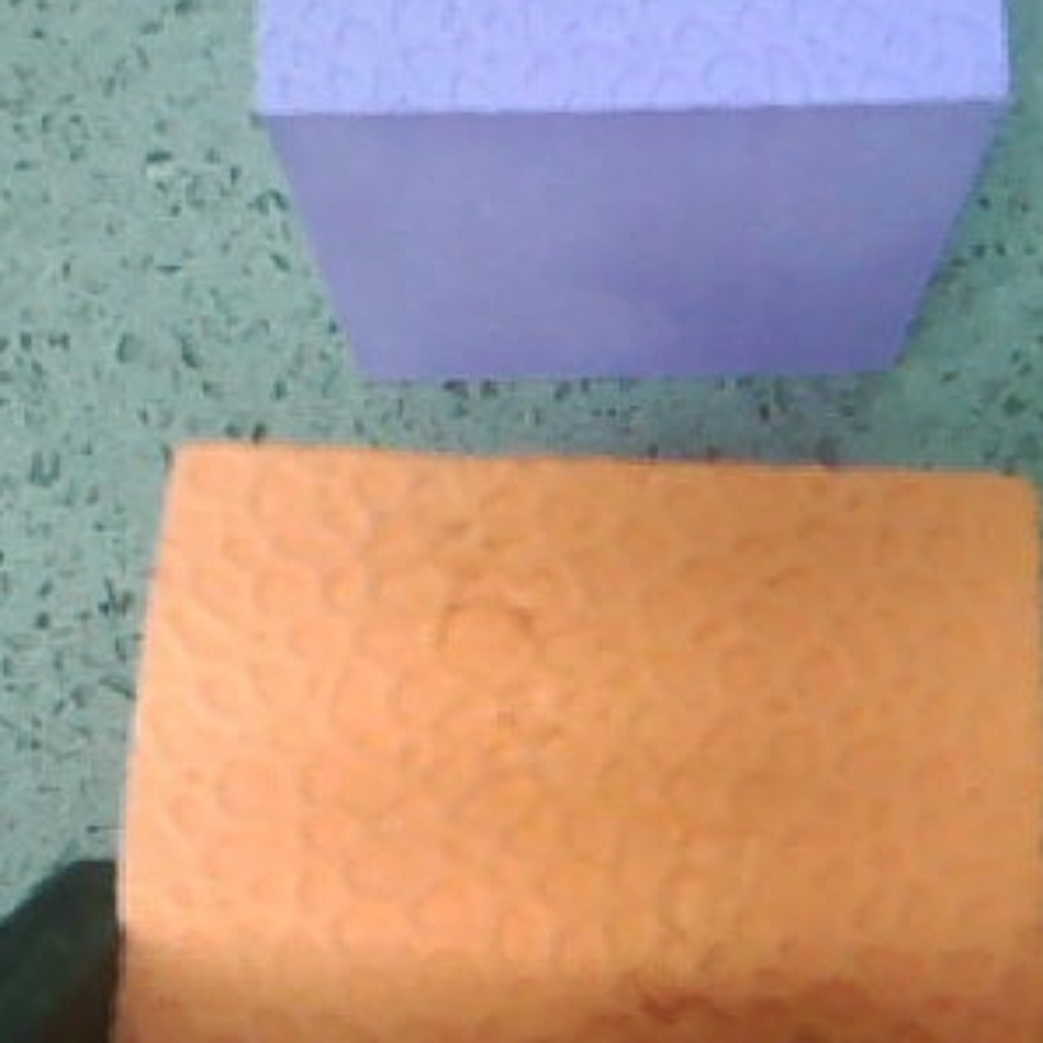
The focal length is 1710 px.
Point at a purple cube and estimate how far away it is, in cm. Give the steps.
Pixel: (631, 92)
Endpoints: (260, 94), (1006, 94)
Size in pixels = 1006 − 260 = 746 px
Actual size ≈ 6.0 cm
Depth = focal length × actual size / size in pixels = 1710 × 6.0 / 746 = 13.8 cm
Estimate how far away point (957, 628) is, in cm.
11.0
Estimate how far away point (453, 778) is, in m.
0.11
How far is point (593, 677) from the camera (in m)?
0.11
